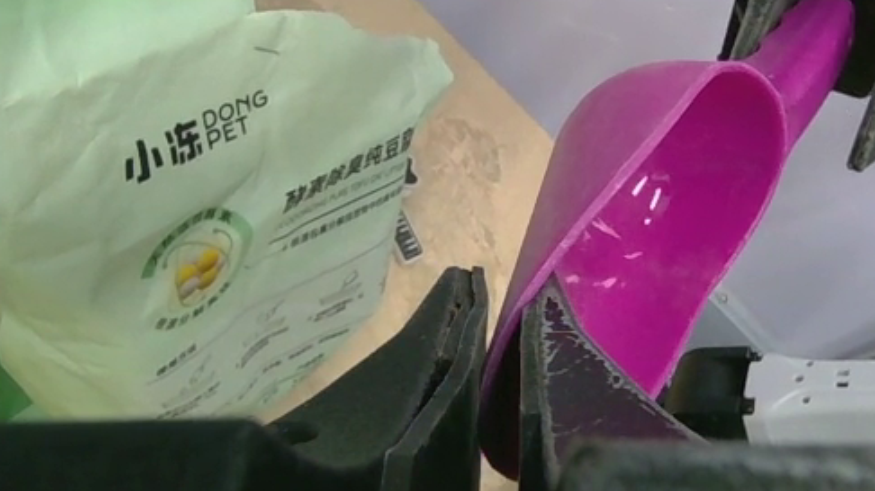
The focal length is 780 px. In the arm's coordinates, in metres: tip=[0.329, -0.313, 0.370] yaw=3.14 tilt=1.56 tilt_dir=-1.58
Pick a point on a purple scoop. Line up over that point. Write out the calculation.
Purple scoop: at (622, 159)
Going straight down, the gripper lands at: (505, 283)
Gap right in the picture ≈ 0.003 m
Gap up in the picture ≈ 0.013 m
Picture right, in the arm's axes = (cos(yaw), sin(yaw)) = (cos(3.14), sin(3.14)) = (-1.000, 0.002)
Picture up, in the arm's axes = (-sin(yaw), cos(yaw)) = (-0.002, -1.000)
Move = gap right · picture right + gap up · picture up = 0.003 · (-1.000, 0.002) + 0.013 · (-0.002, -1.000) = (-0.003, -0.013) m
Goal = tip + move = (0.329, -0.313) + (-0.003, -0.013) = (0.326, -0.326) m
Length of the move = √((-0.003)² + (-0.013)²) = 0.013 m
Lined up to begin with (within 0.02 m)? 0.013 < 0.02, so yes
